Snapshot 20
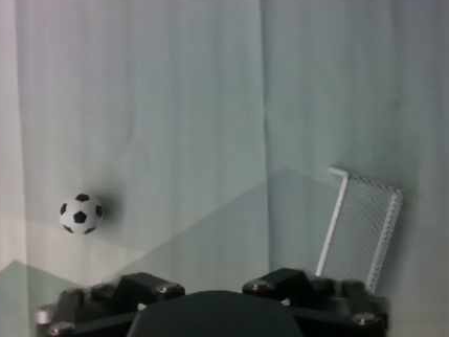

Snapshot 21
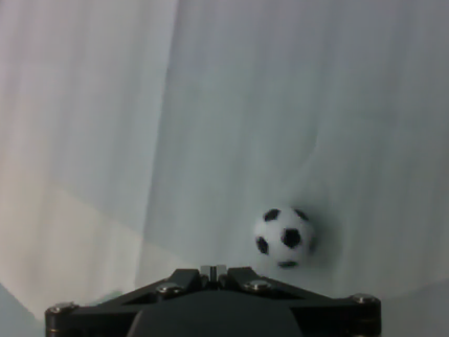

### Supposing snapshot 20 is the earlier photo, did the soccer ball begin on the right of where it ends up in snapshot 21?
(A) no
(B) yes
A

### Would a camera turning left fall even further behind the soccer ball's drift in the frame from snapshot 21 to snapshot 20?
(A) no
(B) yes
A

